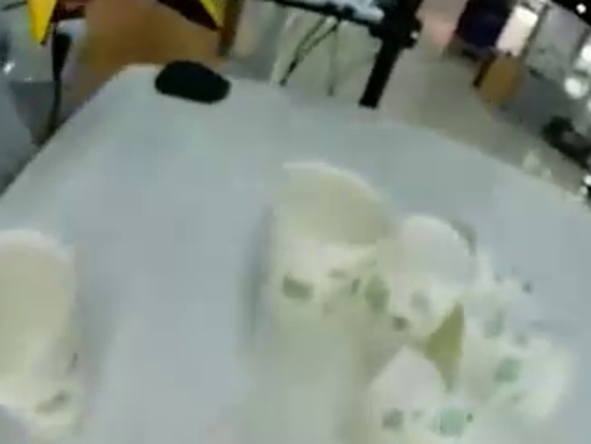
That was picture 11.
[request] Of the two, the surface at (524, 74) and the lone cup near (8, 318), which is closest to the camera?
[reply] the lone cup near (8, 318)
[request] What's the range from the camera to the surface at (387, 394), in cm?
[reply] roughly 16.5 cm
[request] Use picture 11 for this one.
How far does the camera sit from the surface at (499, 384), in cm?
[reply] roughly 18.8 cm
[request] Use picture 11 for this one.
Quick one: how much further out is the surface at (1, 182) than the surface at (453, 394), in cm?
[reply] roughly 11.3 cm
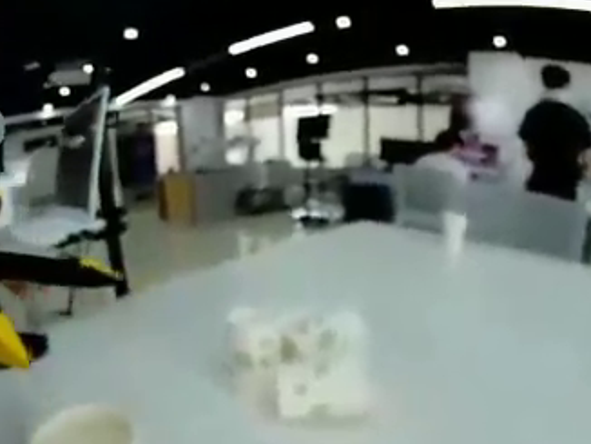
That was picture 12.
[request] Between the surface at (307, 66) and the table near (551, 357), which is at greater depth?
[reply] the surface at (307, 66)
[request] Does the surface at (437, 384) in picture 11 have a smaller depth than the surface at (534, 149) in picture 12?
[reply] yes
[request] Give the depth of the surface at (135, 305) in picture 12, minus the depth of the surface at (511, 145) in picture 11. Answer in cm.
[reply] -294.5 cm
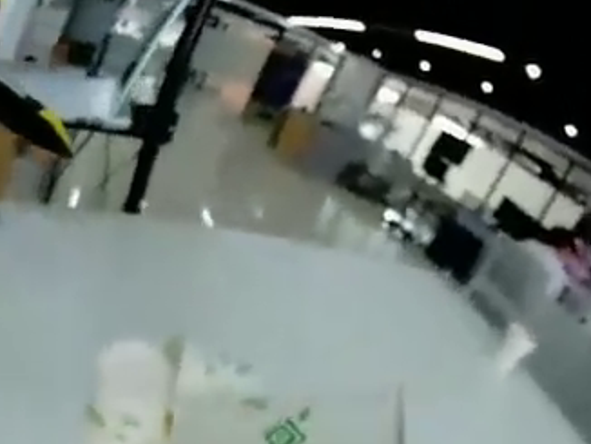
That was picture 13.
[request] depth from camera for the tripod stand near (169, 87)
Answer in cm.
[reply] roughly 64.3 cm
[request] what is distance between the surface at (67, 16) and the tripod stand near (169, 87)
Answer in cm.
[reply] roughly 640.8 cm
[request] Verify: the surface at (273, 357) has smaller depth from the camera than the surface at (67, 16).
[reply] yes
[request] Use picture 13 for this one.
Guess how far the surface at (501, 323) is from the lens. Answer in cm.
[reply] roughly 192.6 cm
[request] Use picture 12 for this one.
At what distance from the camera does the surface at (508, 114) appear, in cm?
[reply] roughly 291.3 cm
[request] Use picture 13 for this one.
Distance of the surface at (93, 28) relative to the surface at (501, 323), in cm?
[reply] roughly 669.8 cm
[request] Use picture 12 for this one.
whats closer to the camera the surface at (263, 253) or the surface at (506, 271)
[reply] the surface at (506, 271)
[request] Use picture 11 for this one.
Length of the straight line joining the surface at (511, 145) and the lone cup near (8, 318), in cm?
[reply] roughly 429.9 cm
